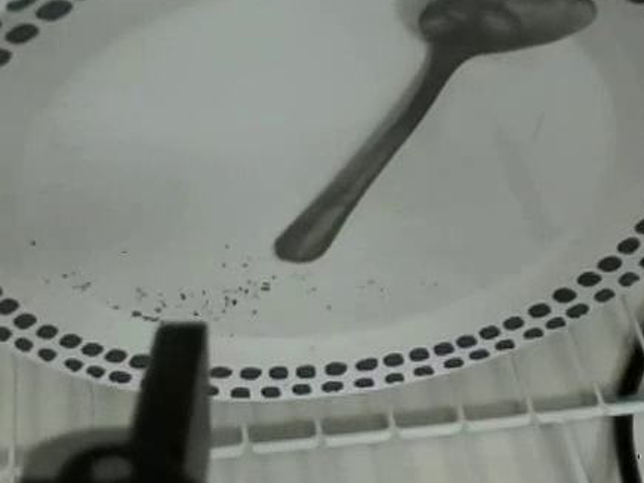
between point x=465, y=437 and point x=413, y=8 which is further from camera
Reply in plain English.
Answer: That's point x=465, y=437.
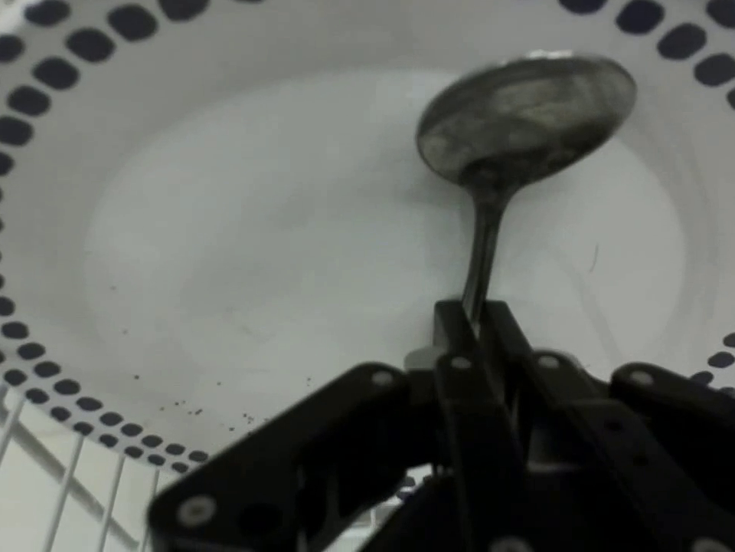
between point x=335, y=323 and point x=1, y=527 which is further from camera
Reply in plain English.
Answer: That's point x=1, y=527.
